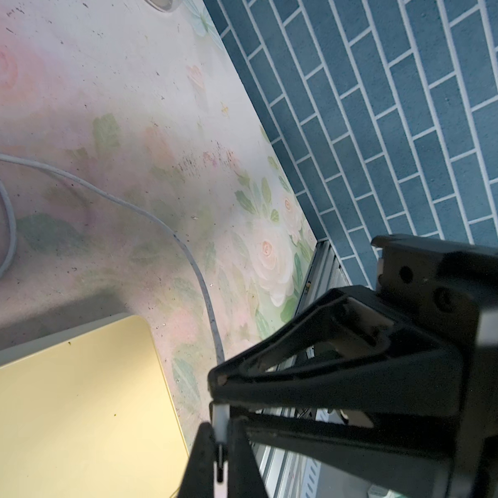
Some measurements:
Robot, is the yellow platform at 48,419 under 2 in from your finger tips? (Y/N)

N

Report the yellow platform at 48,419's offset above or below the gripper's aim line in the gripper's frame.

2.0 in down

